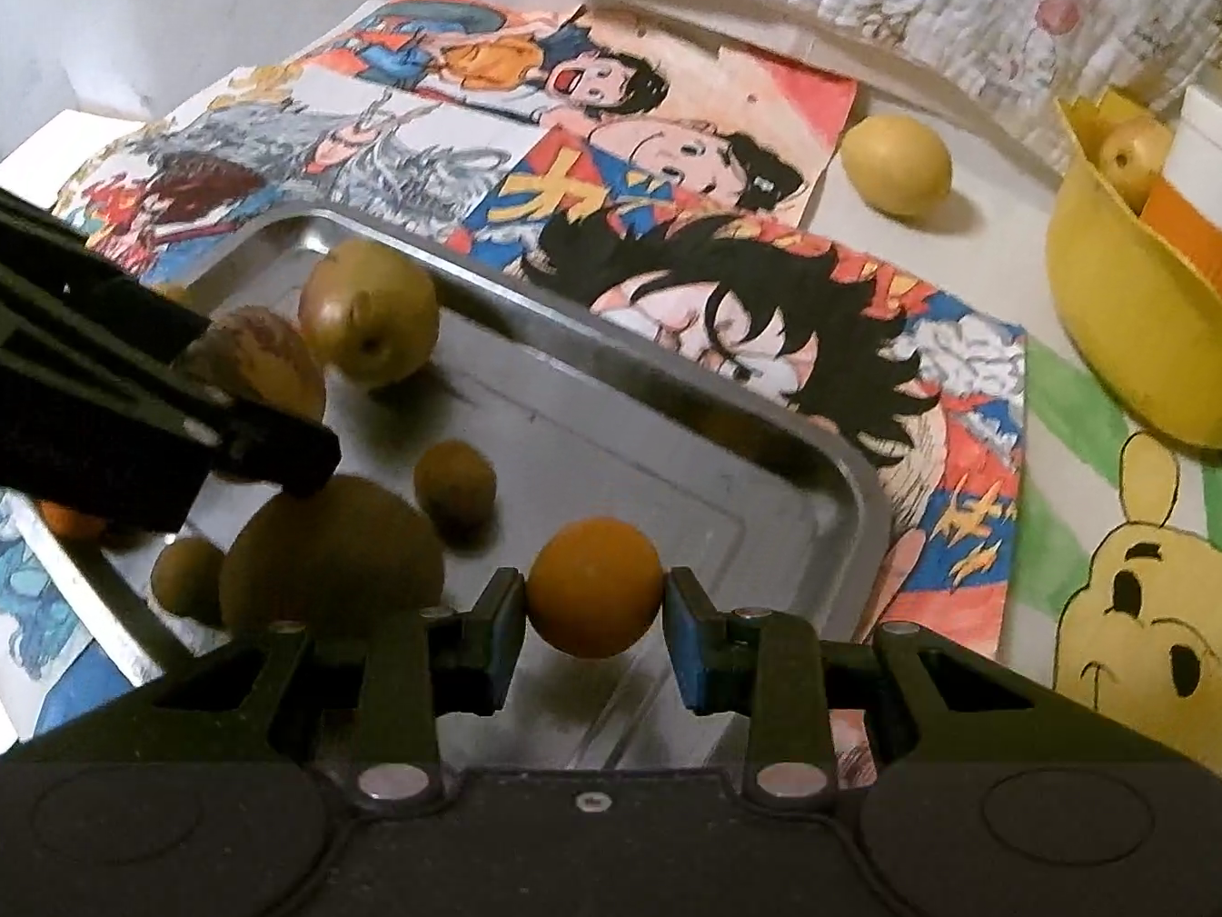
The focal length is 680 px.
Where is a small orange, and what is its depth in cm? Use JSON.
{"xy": [595, 599], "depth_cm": 14.0}
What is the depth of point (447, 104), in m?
0.37
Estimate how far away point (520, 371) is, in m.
0.26
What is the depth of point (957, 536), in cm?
21.1
